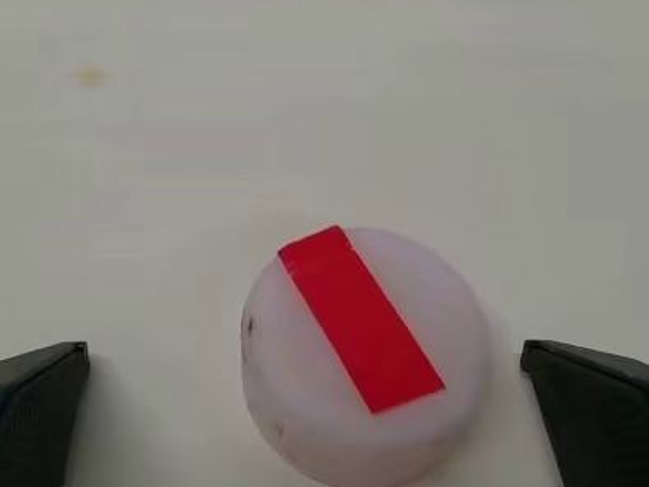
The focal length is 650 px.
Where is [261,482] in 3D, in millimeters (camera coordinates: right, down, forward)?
(-9, 35, 93)

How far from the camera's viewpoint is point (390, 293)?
0.328 ft

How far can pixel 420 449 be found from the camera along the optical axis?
89mm

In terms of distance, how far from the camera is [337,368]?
0.294 ft

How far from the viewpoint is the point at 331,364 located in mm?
90

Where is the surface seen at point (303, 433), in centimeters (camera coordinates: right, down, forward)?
(-0.3, 2.6, 8.7)

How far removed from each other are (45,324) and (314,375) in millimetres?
48

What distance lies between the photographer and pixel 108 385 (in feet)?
0.325

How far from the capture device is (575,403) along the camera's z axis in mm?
87

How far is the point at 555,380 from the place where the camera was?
8.9 centimetres

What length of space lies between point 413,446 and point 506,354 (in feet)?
0.090

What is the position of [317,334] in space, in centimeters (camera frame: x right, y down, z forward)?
(-0.1, 1.3, 9.2)

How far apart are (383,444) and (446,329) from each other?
21 mm

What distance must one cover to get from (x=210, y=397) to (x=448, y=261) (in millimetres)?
46

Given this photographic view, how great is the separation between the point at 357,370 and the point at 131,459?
3.7 centimetres

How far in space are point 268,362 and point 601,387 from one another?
0.138 feet

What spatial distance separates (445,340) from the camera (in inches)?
3.80

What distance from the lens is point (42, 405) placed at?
75mm
